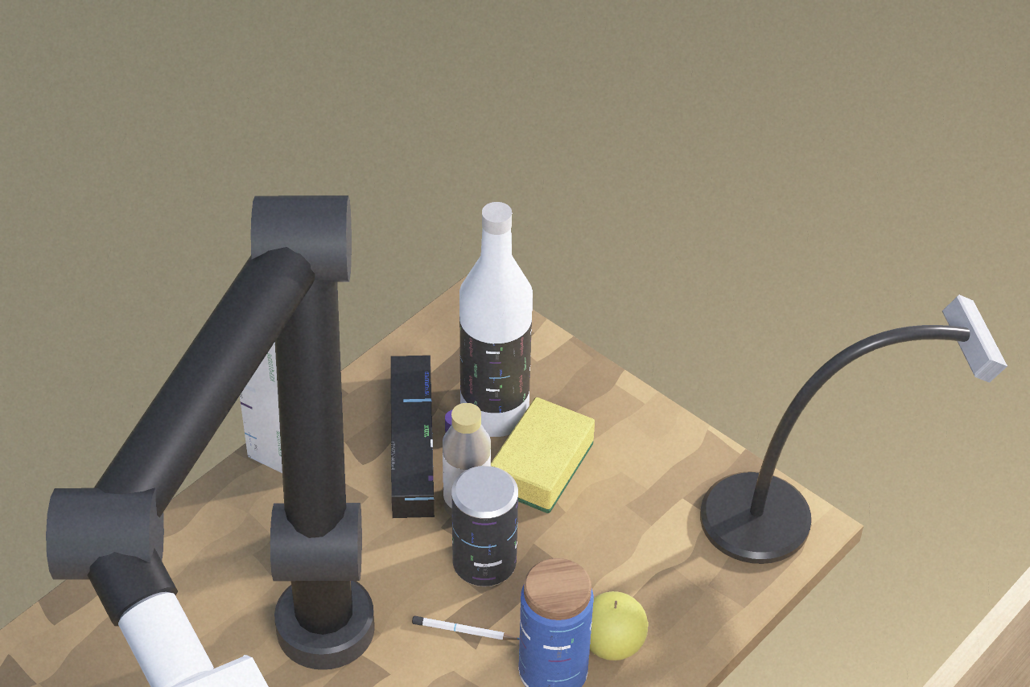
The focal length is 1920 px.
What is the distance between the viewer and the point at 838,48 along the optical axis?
371.1 centimetres

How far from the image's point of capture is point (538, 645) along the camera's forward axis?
1805 mm

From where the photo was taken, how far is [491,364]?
2011 millimetres

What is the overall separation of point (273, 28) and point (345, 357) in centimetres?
88.7

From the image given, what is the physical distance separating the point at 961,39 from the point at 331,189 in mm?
1278

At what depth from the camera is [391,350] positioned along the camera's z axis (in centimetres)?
218.4

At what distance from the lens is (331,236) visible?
162.8 cm

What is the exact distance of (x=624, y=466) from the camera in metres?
2.07

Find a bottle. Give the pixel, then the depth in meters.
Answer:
[496, 328], 1.972 meters

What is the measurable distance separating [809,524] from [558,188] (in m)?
1.51

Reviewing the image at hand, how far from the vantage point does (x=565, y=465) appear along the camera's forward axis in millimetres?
2021

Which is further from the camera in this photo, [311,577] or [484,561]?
[484,561]

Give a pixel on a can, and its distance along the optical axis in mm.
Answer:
(484, 525), 1882 mm

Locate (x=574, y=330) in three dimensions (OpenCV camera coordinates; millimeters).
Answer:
(98, -22, 3189)

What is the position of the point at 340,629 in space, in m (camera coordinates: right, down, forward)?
(-0.171, 0.281, 1.881)

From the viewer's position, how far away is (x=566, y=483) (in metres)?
2.05

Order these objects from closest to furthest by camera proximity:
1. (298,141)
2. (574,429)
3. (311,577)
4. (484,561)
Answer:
(311,577)
(484,561)
(574,429)
(298,141)

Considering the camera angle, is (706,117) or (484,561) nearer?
(484,561)

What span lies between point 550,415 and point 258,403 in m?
0.31
